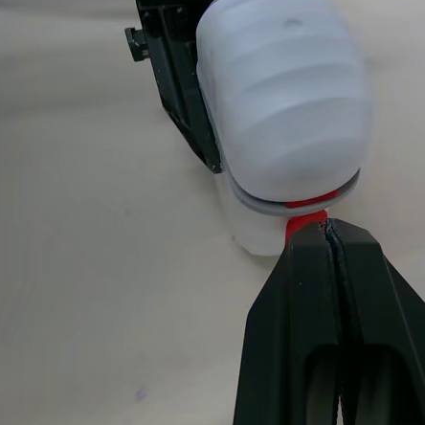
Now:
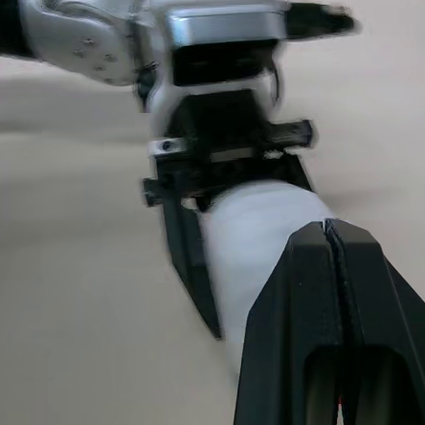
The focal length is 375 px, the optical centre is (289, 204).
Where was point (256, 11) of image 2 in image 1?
out of view
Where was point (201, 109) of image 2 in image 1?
out of view
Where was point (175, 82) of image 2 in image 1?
out of view
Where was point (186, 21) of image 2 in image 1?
out of view
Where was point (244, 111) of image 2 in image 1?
out of view
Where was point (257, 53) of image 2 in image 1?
out of view
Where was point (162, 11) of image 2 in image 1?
out of view
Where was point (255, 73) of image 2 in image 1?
out of view
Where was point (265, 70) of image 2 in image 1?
out of view
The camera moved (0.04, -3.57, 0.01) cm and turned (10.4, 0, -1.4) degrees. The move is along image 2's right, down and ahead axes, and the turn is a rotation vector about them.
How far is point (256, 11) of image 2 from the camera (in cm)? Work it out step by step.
Same point in image 1: out of view, so can't triangulate
Depth ≈ 11.9 cm
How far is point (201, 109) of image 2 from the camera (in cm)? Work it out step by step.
Same point in image 1: out of view, so can't triangulate
Depth ≈ 16.1 cm
